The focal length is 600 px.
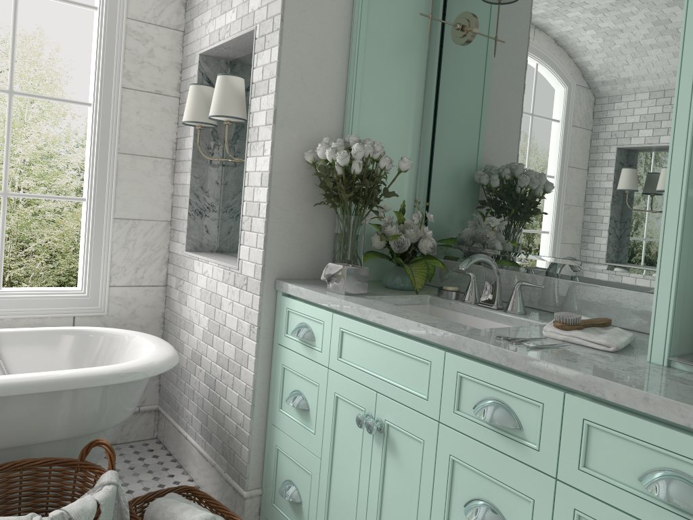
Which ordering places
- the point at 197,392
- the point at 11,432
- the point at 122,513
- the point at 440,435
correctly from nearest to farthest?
the point at 440,435, the point at 122,513, the point at 11,432, the point at 197,392

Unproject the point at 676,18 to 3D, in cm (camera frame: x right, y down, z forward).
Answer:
(108, -71, 196)

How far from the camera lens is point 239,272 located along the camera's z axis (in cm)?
275

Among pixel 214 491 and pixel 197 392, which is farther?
pixel 197 392

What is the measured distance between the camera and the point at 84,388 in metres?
2.36

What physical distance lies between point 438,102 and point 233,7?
110 centimetres

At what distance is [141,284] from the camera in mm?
3488

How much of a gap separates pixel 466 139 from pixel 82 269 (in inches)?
85.8

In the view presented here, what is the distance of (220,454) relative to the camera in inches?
112

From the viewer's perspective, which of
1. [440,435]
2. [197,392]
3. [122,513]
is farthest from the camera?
[197,392]

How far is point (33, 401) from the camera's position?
225cm

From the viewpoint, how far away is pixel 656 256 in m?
1.98

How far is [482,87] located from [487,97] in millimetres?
61

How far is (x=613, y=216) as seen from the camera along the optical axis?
2111 mm

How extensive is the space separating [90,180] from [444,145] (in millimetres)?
1926

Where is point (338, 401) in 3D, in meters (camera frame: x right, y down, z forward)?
(-0.03, 0.61, 2.21)

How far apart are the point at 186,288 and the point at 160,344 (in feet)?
1.66

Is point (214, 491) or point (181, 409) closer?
point (214, 491)

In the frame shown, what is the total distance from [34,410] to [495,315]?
177 centimetres

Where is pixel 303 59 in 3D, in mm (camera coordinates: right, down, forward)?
(-187, -760, 2606)

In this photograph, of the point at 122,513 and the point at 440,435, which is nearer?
the point at 440,435

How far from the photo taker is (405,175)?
2.91 meters

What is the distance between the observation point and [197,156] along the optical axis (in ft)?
10.9
